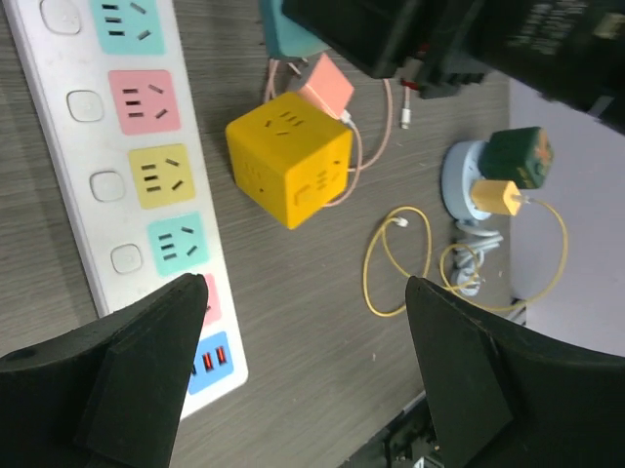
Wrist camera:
Q: Between the yellow plug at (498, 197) and the yellow cube adaptor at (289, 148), which one has the shorter length in reality?
A: the yellow plug
Q: Is the socket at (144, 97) over 2 cm wide?
A: yes
Q: In the picture, would the yellow plug be moved right or left to get to the yellow cube adaptor?
A: left
Q: The socket is the target. Does the yellow plug need to go farther from the camera or closer to it to reach it? Answer with one word.
A: closer
Q: To bring the socket to the yellow cube adaptor, is the motion to the right or to the left in the image?
A: right
Q: Image-space vertical direction of the socket relative to the yellow plug: up or down?
A: up
Q: To be at the yellow plug, must the yellow cube adaptor go farther from the camera or closer to it?
A: farther
